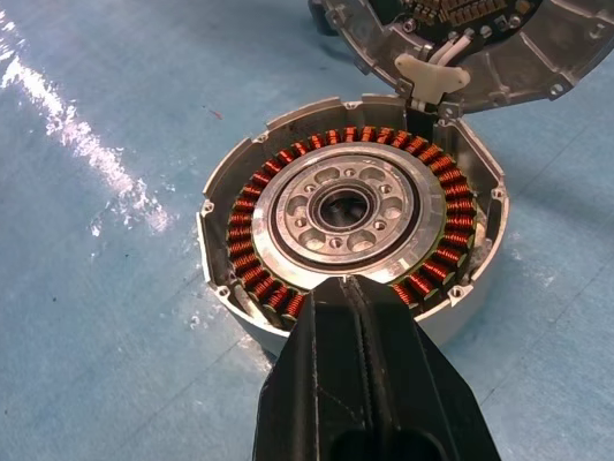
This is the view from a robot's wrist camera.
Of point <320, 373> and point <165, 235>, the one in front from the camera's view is point <320, 373>.
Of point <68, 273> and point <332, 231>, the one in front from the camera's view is point <332, 231>.
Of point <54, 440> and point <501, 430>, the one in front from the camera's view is point <501, 430>.
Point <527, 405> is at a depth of 13.0 centimetres.
